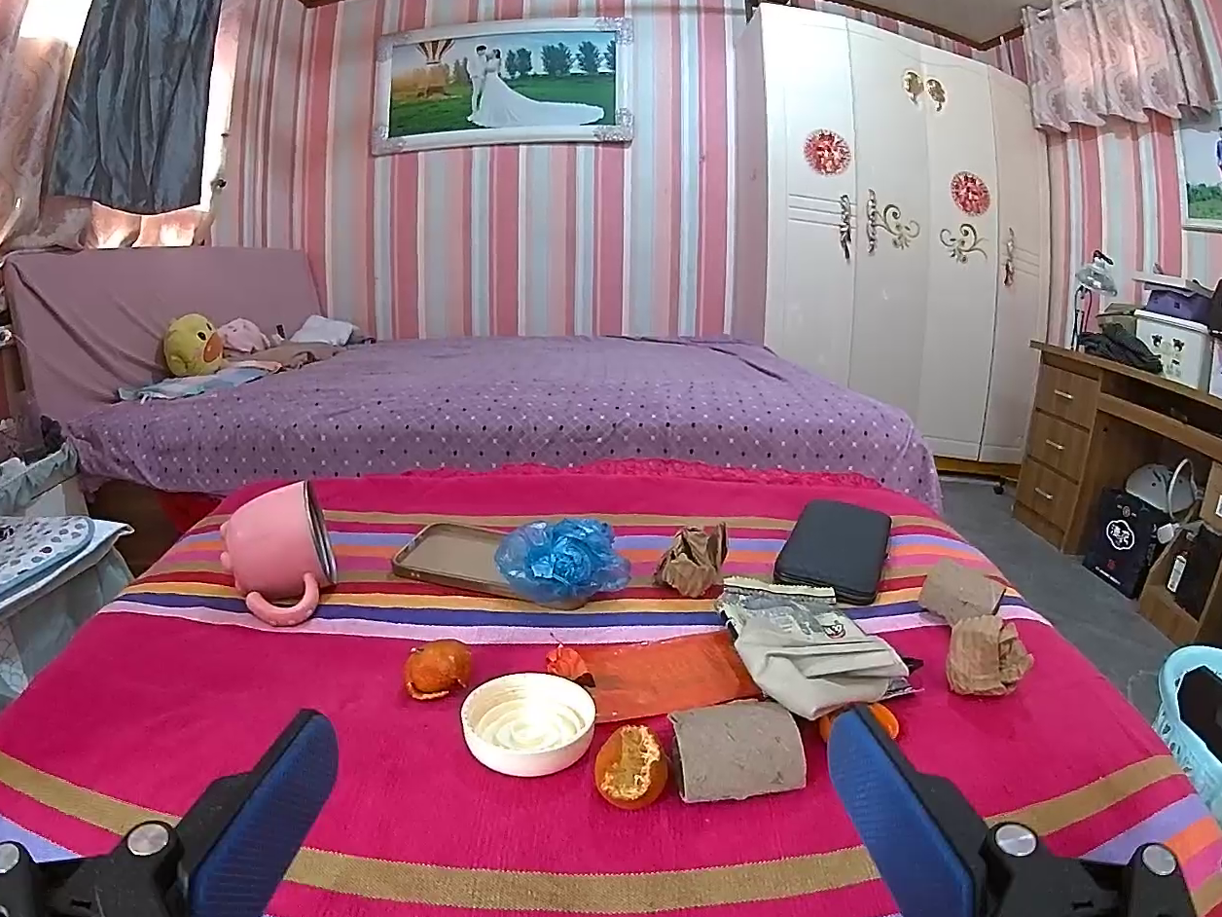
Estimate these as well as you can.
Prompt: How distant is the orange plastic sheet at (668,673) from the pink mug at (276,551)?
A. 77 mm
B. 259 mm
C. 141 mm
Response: B

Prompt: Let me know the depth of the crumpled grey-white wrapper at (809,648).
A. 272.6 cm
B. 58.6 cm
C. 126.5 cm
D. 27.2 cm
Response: D

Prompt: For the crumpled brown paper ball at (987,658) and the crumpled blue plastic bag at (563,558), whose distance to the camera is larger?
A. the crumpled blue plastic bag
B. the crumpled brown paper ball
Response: A

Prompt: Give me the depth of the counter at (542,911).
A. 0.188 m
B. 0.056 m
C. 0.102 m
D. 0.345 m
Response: A

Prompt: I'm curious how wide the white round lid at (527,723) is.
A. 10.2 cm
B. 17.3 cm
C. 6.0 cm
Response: C

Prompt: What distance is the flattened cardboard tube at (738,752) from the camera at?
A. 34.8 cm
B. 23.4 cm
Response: B

